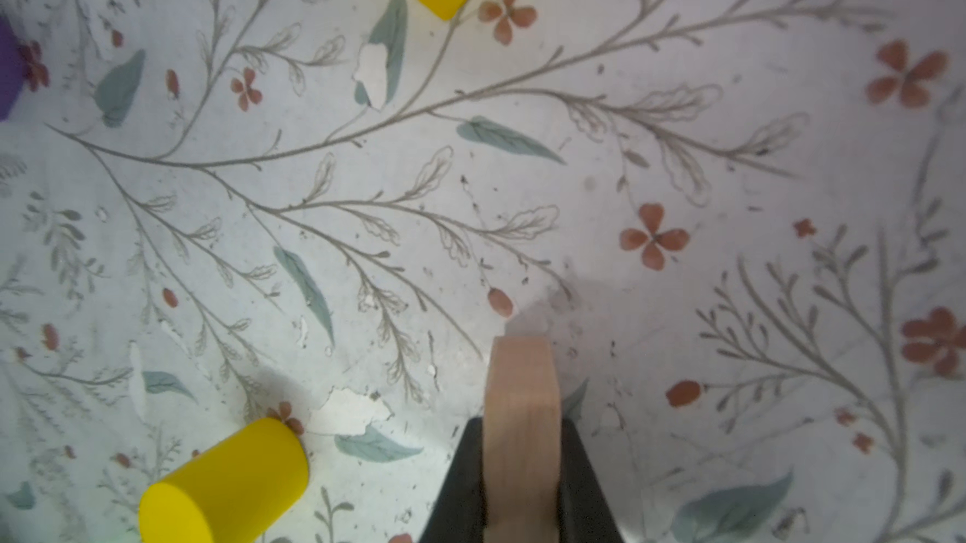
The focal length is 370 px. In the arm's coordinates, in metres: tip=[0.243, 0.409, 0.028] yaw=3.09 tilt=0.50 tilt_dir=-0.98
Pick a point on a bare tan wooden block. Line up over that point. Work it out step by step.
Bare tan wooden block: pixel (521, 411)
Going straight down, the gripper lands at: (517, 440)
Gap right in the image ≈ 0.007 m
Gap up in the image ≈ 0.018 m
Image right, in the arm's axes = (cos(yaw), sin(yaw)) = (cos(3.09), sin(3.09)) = (-0.999, 0.052)
Image up, in the arm's axes = (-sin(yaw), cos(yaw)) = (-0.052, -0.999)
Move = gap right × image right + gap up × image up = 0.007 × (-0.999, 0.052) + 0.018 × (-0.052, -0.999) = (-0.008, -0.018) m
New position = tip + move = (0.243, 0.409) + (-0.008, -0.018) = (0.235, 0.391) m
Distance to move = √((-0.008)² + (-0.018)²) = 0.01970 m
Lined up to begin with (within 0.02 m)? 0.01970 < 0.02, so yes
